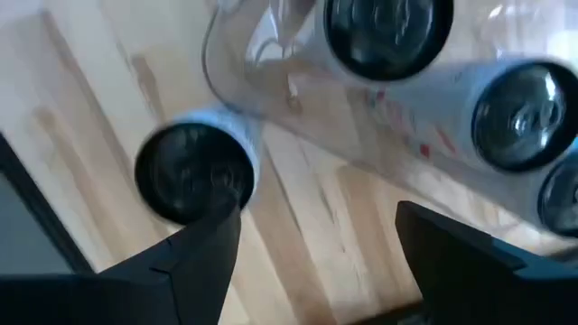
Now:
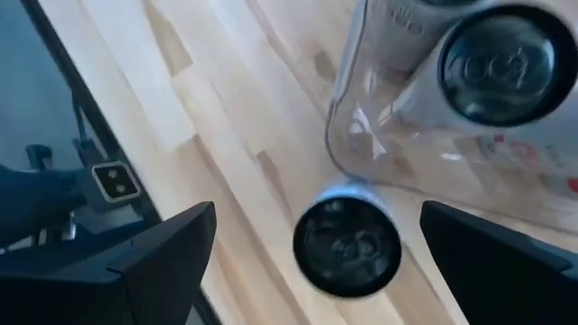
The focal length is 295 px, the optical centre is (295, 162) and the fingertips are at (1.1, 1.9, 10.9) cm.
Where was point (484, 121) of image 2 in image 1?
[362, 71]
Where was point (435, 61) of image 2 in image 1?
out of view
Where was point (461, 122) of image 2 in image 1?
[337, 67]
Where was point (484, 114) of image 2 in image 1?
[367, 63]
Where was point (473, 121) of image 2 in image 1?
[349, 68]
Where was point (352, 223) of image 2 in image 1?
[209, 153]
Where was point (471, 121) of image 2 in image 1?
[347, 68]
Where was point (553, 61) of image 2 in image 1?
[431, 21]
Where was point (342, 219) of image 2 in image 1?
[197, 150]
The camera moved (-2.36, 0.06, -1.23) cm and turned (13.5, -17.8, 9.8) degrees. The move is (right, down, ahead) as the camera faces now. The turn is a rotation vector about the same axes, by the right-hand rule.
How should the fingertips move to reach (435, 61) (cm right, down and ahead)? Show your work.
In image 1: out of view, so can't triangulate
Depth ~ 13.5 cm
Right of the camera = (x - centre x) * depth / focal length = (435 - 295) * 13.5 / 295 = 6.4 cm
Down from the camera = (y - centre y) * depth / focal length = (61 - 162) * 13.5 / 295 = -4.6 cm
From the fingertips = (right, down, depth) - fingertips = (6.4, -4.6, 13.5) - (1.1, 1.9, 10.9) = (5.3, -6.5, 2.6) cm
If I closed now, would that point be between the fingertips? no
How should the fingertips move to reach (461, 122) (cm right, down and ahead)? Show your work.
In image 1: (337, 67)
Lens distortion: small
Corrected for the turn = (337, 67) rotated by (-13.5, 17.8, -9.8) degrees = (421, 121)
Disparity in x = 421 - 461 = -40 px
Pixels from centre = 421 - 295 = 126 px
Depth = (focal length * move right - pixels from centre * move ahead) / disparity = (295 * (-2.36) - 126 * (-1.23)) / (-40) = (-696.2 - (-154.98)) / (-40) = -541.22 / (-40) = 13.5 cm
Right of the camera = (x - centre x) * depth / focal length = (461 - 295) * 13.5 / 295 = 7.6 cm
Down from the camera = (y - centre y) * depth / focal length = (122 - 162) * 13.5 / 295 = -1.8 cm
From the fingertips = (right, down, depth) - fingertips = (7.6, -1.8, 13.5) - (1.1, 1.9, 10.9) = (6.5, -3.7, 2.6) cm
If I closed now, would that point be between the fingertips? no
